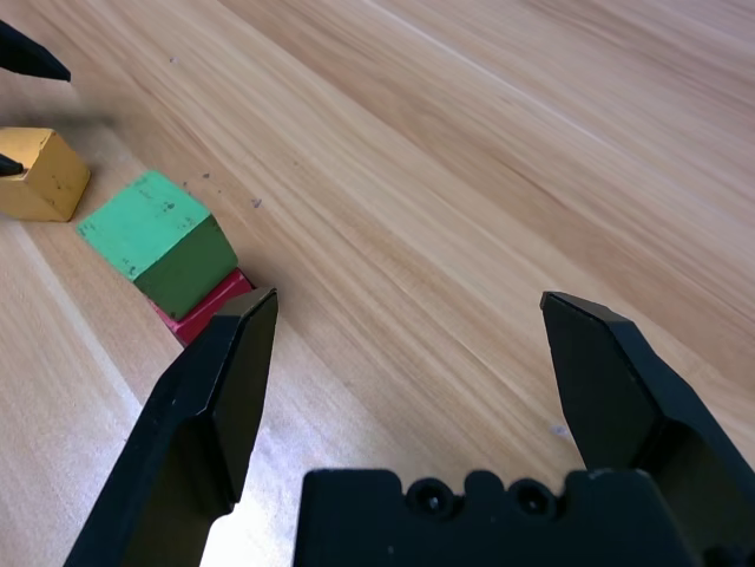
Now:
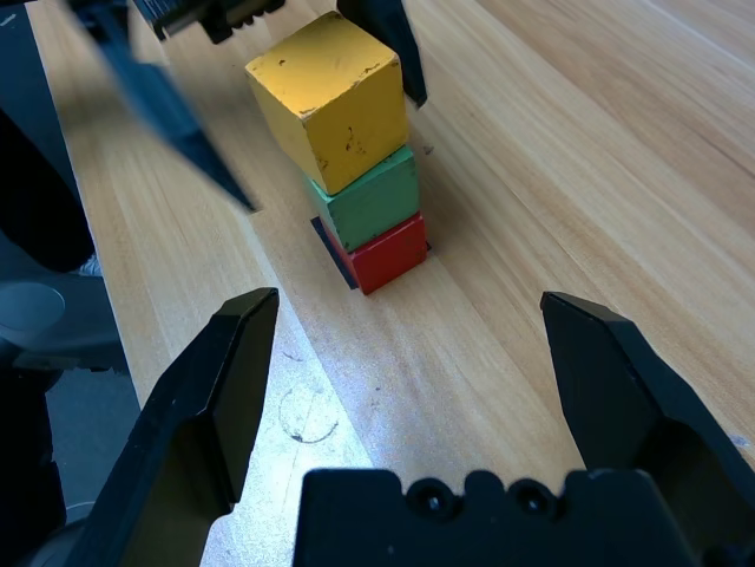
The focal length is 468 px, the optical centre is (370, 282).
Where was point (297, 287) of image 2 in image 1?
[135, 366]
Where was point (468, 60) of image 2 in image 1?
[288, 111]
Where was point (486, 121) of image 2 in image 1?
[310, 167]
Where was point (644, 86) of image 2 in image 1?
[447, 120]
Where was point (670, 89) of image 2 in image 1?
[468, 120]
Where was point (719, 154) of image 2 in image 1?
[513, 173]
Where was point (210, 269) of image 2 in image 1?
[33, 364]
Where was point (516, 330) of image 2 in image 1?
[357, 368]
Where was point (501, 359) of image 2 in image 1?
[347, 400]
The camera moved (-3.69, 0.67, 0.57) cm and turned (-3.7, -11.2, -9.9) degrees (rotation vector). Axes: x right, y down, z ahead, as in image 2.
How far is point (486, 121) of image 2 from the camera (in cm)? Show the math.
Same point in image 1: (310, 167)
Lens distortion: small
Without the rotation = (310, 167) rotated by (3.7, 11.2, 9.9) degrees = (425, 134)
Parallax in x = 425 - 486 = -61 px
Pixels from centre = 425 - 370 = 55 px
Depth = (focal length × move right - pixels from centre × move ahead) / parallax = (468 × (-3.69) - 55 × 0.57) / (-61) = (-1726.92 - 31.35) / (-61) = -1758.27 / (-61) = 28.8 cm
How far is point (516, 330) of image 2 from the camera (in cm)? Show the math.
Same point in image 1: (357, 368)
Lens distortion: small
Without the rotation = (357, 368) rotated by (3.7, 11.2, 9.9) degrees = (436, 342)
Parallax in x = 436 - 516 = -80 px
Pixels from centre = 436 - 370 = 66 px
Depth = (focal length × move right - pixels from centre × move ahead) / parallax = (468 × (-3.69) - 66 × 0.57) / (-80) = (-1726.92 - 37.62) / (-80) = -1764.54 / (-80) = 22.1 cm
